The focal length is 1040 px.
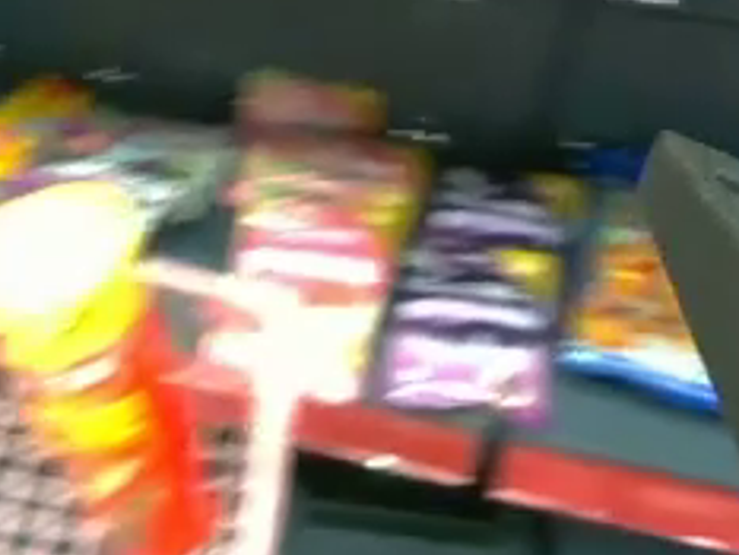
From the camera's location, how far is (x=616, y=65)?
841 millimetres

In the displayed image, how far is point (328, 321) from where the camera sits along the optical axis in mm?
747

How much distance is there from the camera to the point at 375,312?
756 mm

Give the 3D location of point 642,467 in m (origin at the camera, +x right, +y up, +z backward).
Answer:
(0.170, -0.120, -0.723)

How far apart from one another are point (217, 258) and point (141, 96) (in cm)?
22.2

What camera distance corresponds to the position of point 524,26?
0.828 m

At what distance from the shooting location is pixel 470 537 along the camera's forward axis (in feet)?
3.629

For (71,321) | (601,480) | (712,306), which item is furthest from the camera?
(601,480)

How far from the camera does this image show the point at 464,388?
0.726 meters

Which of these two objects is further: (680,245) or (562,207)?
(562,207)

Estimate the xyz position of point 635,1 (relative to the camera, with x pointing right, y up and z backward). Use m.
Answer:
(0.192, 0.206, -0.801)

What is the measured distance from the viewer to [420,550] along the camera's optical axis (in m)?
1.099

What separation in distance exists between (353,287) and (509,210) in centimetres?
16.0

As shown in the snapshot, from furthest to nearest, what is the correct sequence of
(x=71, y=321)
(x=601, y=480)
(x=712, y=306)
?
1. (x=601, y=480)
2. (x=71, y=321)
3. (x=712, y=306)

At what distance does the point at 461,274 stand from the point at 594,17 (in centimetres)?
21.9

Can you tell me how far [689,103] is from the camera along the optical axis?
857 mm

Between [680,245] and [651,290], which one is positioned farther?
[651,290]

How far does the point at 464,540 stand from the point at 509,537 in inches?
1.73

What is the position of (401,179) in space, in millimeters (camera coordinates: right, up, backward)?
(22, 83, -867)

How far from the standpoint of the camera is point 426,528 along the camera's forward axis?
3.603 ft

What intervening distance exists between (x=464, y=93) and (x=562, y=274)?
0.581 ft

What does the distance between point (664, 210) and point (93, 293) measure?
11.10 inches
